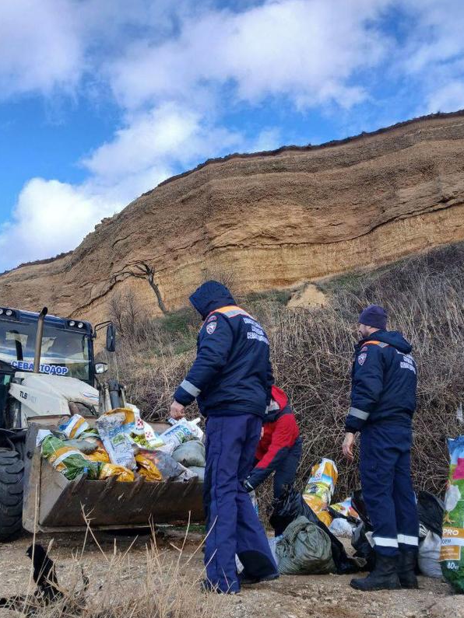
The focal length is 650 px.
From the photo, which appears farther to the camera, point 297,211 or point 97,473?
point 297,211

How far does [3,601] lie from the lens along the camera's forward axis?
2.50 meters

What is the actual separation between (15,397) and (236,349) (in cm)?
299

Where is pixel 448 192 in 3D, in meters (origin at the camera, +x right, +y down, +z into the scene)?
(7.58, -4.11, 22.90)

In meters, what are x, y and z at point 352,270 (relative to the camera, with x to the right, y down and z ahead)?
(4.47, -1.43, 24.18)

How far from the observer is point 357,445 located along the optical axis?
22.0 ft

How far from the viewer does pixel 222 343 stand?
4116 mm

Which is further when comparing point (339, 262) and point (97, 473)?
point (339, 262)

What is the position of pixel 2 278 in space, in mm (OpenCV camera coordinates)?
(-12487, -1659, 34676)

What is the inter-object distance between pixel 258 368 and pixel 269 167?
77.7 feet

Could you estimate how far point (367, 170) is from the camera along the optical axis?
2570 centimetres

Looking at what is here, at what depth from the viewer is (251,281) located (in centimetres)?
2477

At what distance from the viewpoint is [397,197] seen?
79.6ft

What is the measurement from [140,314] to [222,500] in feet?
69.4

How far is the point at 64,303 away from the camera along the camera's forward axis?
30.5m

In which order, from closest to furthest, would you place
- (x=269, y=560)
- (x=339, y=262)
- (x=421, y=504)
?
(x=269, y=560), (x=421, y=504), (x=339, y=262)

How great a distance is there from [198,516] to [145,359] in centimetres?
907

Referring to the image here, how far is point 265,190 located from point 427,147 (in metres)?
6.36

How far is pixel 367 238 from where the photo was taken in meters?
24.4

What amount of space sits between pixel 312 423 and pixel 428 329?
9.54 feet

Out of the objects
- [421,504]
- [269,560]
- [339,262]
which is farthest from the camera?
[339,262]

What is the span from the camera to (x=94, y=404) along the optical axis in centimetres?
636
